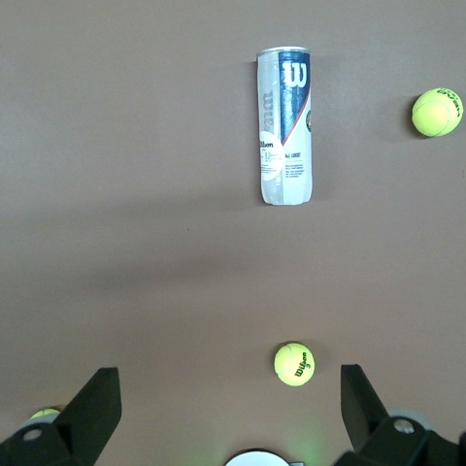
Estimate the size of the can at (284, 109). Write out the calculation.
Actual span ≈ 20.7 cm
Edge pixels: (283, 47), (286, 204)
Apparent span = √((286 - 283)² + (204 - 47)²) = 157 px
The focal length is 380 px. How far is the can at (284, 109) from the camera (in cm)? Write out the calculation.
Depth = focal length · actual span / apparent span = 380 · 20.7 / 157 = 50.1 cm
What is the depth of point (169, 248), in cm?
62.5
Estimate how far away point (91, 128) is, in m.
0.577
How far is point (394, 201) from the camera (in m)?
0.607
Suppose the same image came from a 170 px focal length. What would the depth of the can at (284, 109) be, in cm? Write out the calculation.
Depth = focal length · actual span / apparent span = 170 · 20.7 / 157 = 22.4 cm
